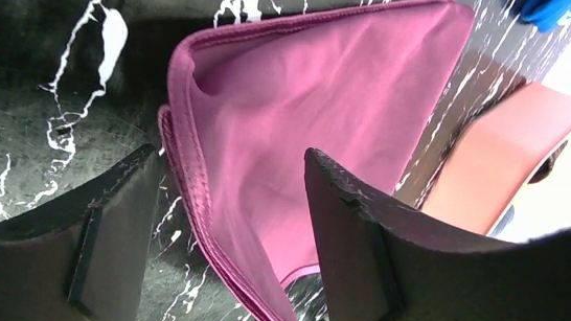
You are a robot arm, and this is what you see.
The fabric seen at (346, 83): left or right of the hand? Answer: Right, that's it.
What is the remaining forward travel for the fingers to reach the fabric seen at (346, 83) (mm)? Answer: 76 millimeters in the pointing direction.
